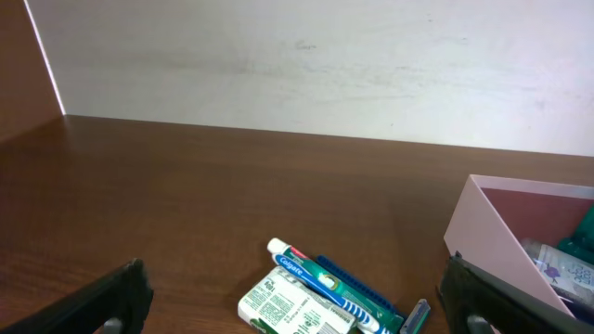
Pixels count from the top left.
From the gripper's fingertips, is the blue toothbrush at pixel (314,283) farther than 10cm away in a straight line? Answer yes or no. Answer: yes
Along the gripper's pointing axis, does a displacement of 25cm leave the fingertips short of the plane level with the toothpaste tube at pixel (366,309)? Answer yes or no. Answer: no
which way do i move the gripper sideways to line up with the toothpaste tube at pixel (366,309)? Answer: right
